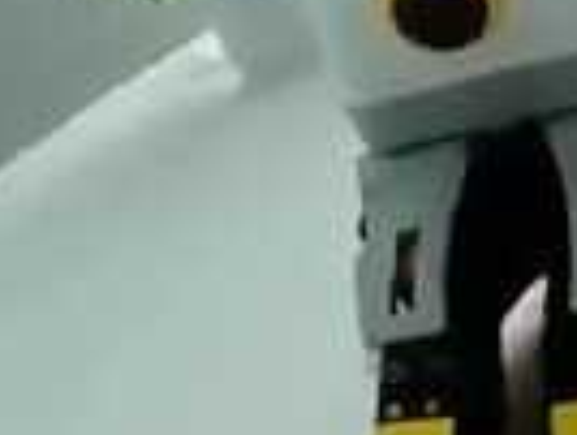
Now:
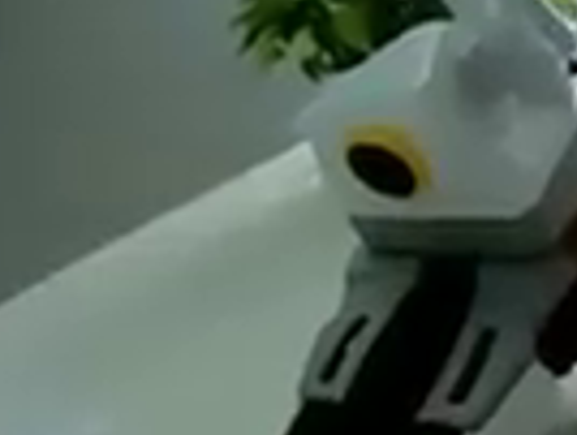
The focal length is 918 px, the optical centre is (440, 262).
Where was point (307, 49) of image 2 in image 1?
out of view
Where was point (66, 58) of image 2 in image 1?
out of view
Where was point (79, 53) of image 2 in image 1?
out of view
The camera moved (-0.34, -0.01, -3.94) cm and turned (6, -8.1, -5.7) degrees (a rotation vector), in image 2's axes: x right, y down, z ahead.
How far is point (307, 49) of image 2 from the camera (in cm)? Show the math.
Match in image 1: out of view, so can't triangulate
Depth by eye ≈ 101.1 cm
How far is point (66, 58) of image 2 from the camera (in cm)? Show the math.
Match in image 1: out of view, so can't triangulate
Depth by eye ≈ 280.6 cm
